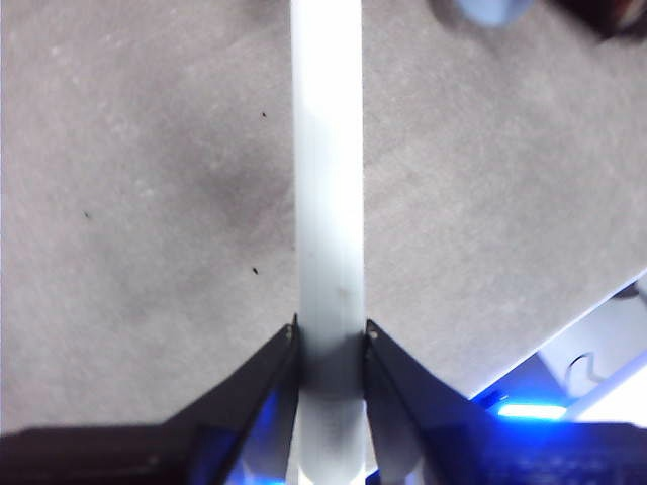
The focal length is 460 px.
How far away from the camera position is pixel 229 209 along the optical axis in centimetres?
33.6

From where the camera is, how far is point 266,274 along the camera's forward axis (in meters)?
0.326

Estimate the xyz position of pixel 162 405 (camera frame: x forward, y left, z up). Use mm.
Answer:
(301, 110, -106)

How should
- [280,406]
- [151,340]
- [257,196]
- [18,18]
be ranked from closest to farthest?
[280,406] < [151,340] < [257,196] < [18,18]

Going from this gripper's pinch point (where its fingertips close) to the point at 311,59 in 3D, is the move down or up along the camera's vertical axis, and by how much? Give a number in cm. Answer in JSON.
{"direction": "up", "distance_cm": 7.4}

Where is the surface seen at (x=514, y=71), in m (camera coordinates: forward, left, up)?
(0.382, -0.151, 0.142)

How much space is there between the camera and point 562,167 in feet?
1.192

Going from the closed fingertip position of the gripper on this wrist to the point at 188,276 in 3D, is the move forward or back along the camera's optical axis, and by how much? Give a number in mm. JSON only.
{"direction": "forward", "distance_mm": 199}

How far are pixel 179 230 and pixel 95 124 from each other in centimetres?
10.6

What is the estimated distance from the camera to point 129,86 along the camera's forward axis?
35.5cm

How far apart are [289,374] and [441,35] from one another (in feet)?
1.177

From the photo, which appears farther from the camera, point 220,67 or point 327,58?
point 220,67

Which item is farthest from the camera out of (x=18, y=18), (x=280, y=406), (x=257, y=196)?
(x=18, y=18)

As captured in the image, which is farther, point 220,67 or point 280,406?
point 220,67

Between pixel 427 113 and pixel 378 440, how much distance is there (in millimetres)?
306

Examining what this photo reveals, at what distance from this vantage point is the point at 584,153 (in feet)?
1.206

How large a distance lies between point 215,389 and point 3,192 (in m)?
0.324

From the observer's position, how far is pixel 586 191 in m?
0.359

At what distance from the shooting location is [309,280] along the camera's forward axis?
4.53 inches

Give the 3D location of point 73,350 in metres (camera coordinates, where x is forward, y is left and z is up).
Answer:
(0.306, 0.171, -0.071)

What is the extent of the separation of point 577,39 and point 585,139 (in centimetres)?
9.4

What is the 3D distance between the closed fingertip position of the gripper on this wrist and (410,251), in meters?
0.224

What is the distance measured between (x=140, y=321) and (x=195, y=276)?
0.047 m

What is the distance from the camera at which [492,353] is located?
0.324 metres

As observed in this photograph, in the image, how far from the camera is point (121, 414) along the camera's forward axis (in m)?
0.298

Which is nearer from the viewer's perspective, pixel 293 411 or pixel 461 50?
pixel 293 411

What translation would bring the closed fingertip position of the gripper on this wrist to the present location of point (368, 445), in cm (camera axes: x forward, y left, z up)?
(16.4, -2.2, -9.6)
